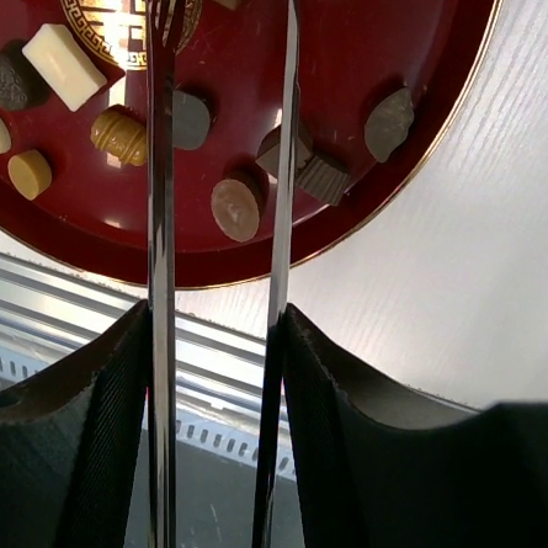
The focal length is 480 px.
**Question:** Would the gripper have to move left or right to meet the red plate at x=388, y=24?
**Answer:** right

**Question:** What is the depth gap between the gripper fingertips and the red plate, along the approach direction only?
**Answer:** roughly 0.119 m

